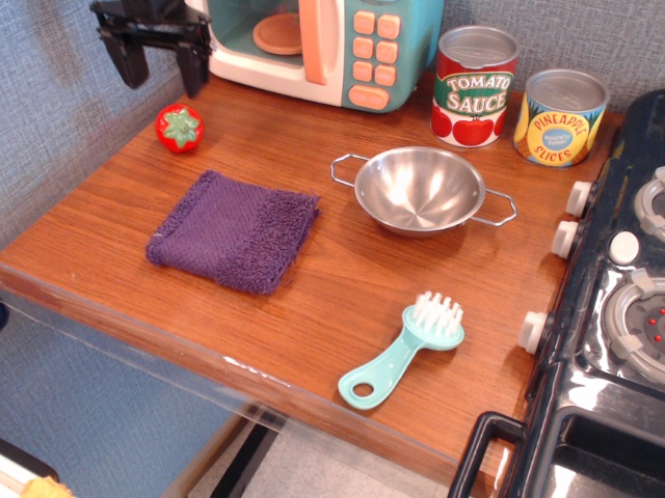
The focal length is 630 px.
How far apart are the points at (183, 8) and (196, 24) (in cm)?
2.7
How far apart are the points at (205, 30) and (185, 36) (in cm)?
1.7
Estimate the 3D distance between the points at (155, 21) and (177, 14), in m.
0.018
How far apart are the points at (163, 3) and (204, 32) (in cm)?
3.7
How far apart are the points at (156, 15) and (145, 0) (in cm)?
1.3
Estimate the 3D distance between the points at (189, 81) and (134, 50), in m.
0.063
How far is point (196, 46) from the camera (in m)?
0.483
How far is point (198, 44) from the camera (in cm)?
48.1
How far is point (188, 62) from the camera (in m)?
0.486
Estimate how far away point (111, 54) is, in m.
0.507
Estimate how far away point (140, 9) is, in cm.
46.9
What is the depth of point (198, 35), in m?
0.483
